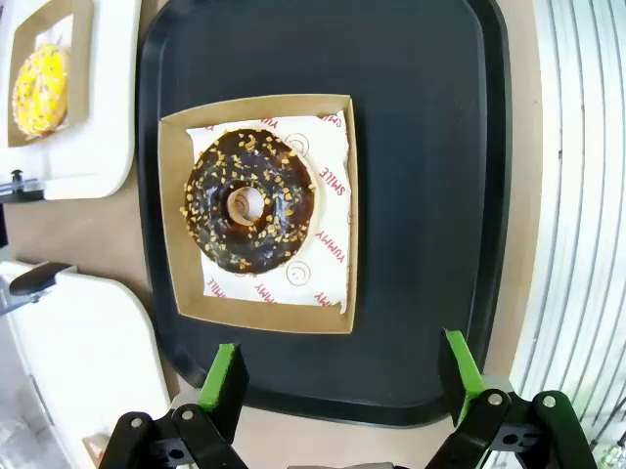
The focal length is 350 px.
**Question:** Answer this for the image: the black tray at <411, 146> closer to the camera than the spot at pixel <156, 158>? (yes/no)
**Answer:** Yes.

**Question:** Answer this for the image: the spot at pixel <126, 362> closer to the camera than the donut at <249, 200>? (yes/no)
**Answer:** No.

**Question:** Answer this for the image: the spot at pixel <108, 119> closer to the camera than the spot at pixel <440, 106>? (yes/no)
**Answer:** No.

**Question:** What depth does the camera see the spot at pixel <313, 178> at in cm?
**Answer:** 23.2

